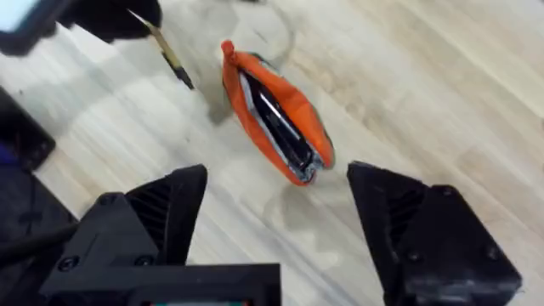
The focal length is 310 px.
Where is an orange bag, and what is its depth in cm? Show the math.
Position in the image: (274, 110)
Edge pixels: (222, 47), (318, 168)
Span in pixels = sqrt((318 - 222)^2 + (168 - 47)^2) = 154 px
Real span: about 23.0 cm
Distance from the camera = focal length * real span / span in pixels = 310 * 23.0 / 154 = 46.3 cm
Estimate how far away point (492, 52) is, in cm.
47.4
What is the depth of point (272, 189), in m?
0.513
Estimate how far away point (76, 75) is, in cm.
56.0
